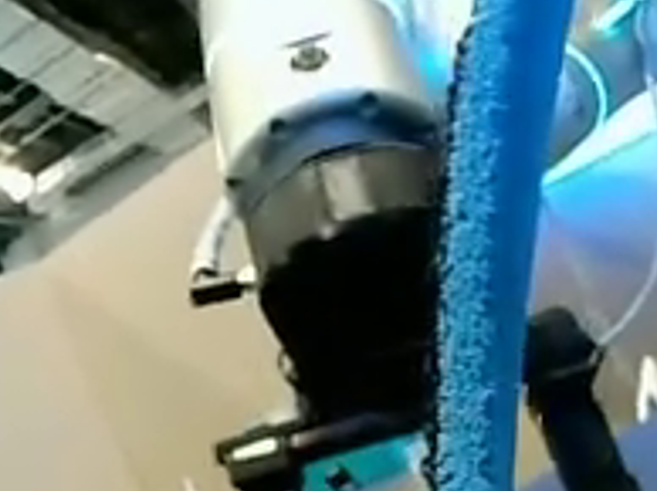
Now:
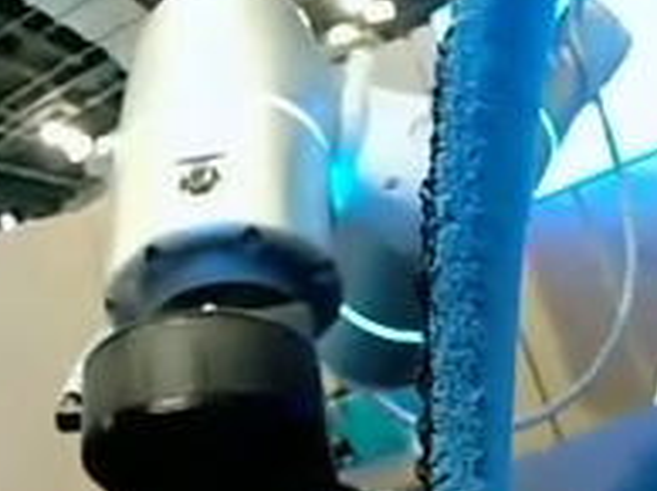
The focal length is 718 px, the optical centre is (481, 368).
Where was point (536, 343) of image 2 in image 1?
hidden
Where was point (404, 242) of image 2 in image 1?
hidden
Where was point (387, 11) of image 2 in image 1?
hidden
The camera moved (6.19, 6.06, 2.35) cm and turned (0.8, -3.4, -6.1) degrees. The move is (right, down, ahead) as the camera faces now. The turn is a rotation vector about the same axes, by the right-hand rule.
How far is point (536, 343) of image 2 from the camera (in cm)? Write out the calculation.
In image 1: hidden, so can't triangulate
Depth: about 230.1 cm
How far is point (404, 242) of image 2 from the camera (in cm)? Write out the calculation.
In image 1: hidden, so can't triangulate
Depth: about 32.9 cm
